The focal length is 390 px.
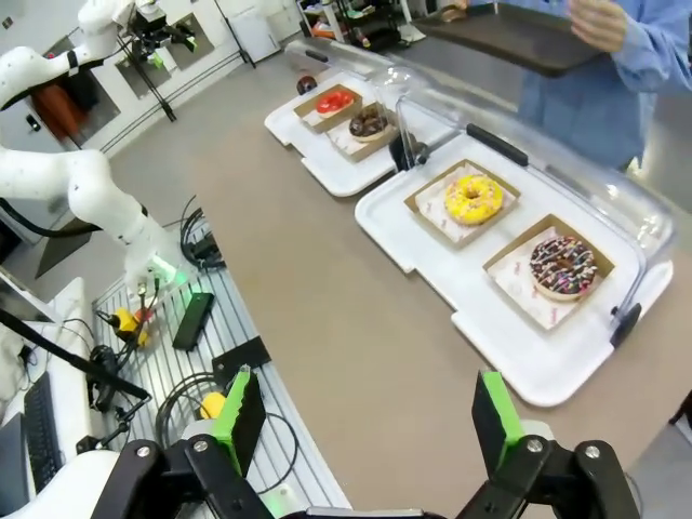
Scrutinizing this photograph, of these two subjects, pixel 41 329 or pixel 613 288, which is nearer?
pixel 613 288

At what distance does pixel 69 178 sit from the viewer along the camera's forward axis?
27.96 inches

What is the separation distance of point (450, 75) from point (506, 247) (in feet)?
7.85

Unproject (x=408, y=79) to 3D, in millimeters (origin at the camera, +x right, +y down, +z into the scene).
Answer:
(101, -313, 593)

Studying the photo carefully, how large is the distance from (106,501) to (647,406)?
52.4cm

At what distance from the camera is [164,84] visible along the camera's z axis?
351.2 centimetres

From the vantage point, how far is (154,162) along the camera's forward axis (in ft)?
10.05

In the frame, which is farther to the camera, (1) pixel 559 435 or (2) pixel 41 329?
(2) pixel 41 329

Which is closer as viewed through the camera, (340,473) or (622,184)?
(622,184)

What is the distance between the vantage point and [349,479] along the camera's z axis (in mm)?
439

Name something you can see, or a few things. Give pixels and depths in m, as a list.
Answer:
- sprinkled donut (562, 266): 0.461 m
- yellow donut (475, 198): 0.582 m

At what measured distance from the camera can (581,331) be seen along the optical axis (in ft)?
1.42

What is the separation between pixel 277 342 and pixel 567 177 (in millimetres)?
461

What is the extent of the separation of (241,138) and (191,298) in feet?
1.48

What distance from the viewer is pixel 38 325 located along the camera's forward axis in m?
0.94

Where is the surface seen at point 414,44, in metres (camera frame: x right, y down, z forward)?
(0.570, -1.882, 2.901)

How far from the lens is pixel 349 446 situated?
1.525 ft

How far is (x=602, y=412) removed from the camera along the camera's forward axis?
0.38 metres
